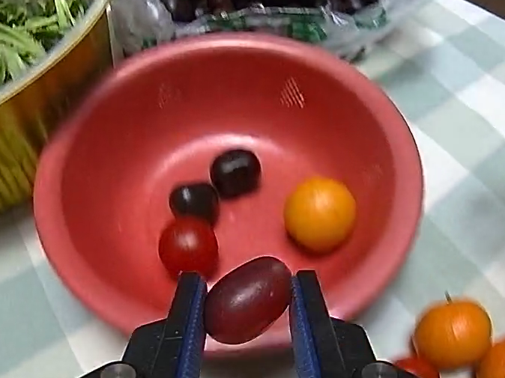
Input: Is it correct to say that the orange fruit seen at (319, 214) sits nearer to the camera than the dark red oval tomato seen at (248, 300)?
Output: No
Input: Would it be accurate to say the dark red oval tomato seen at (248, 300) is farther from the camera than the orange fruit seen at (319, 214)?
Output: No
